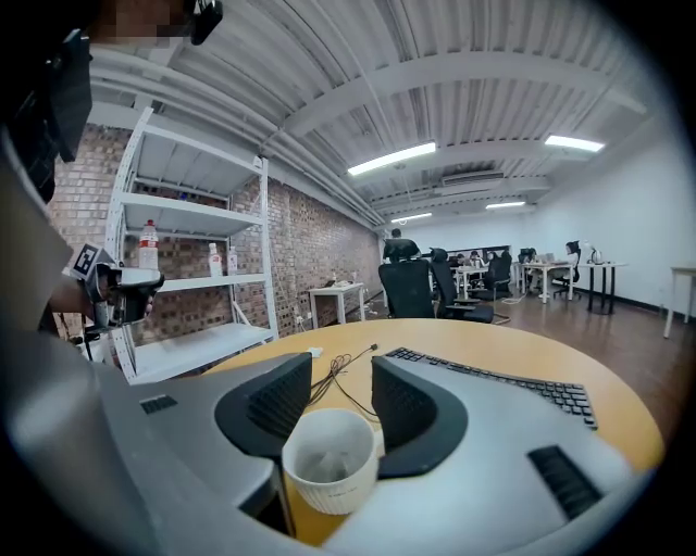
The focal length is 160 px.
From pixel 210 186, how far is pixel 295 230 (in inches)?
50.09

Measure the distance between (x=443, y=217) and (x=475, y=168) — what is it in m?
1.620

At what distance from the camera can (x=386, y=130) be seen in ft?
5.787

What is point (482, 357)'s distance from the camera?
306 millimetres

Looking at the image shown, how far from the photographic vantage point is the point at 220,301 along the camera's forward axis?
4.278 feet

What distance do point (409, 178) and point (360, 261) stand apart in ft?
7.402

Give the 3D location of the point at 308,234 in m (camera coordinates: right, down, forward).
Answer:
(-0.603, -0.656, 2.473)

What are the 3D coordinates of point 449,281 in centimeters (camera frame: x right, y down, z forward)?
(110.9, 6.1, 161.3)

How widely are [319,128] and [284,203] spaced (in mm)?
1094

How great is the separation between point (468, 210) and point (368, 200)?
2710mm

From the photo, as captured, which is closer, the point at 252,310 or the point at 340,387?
the point at 340,387

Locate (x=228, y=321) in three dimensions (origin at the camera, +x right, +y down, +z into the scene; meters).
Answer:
(-1.142, 0.444, 1.362)

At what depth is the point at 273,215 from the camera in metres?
1.880

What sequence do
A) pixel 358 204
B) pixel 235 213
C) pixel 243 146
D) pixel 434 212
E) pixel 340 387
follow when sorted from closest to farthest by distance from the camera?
pixel 340 387
pixel 235 213
pixel 243 146
pixel 358 204
pixel 434 212

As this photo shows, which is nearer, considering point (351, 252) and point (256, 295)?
point (256, 295)

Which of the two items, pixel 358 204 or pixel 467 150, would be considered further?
pixel 358 204

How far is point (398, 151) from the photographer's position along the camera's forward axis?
5.087 feet

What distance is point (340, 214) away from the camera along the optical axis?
339.0cm

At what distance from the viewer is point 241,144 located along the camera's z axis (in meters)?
1.355

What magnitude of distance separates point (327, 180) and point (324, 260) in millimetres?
1309

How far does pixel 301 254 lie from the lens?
234.5cm

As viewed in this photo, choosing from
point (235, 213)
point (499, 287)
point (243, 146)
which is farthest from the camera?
point (499, 287)

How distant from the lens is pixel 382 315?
3.335 meters
